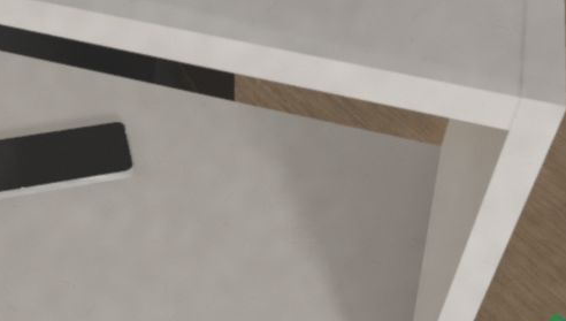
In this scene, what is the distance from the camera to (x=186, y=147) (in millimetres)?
668

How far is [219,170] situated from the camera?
64.9cm

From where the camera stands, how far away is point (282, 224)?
1.991 ft

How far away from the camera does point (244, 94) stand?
7.298 feet

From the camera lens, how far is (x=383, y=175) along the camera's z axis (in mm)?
657

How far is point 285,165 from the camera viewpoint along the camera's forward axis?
65.9 cm

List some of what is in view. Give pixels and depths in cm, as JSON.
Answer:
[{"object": "phone", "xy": [46, 161], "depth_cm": 63.3}]

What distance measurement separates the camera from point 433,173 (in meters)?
0.663

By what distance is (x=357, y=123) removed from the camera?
2.156 m
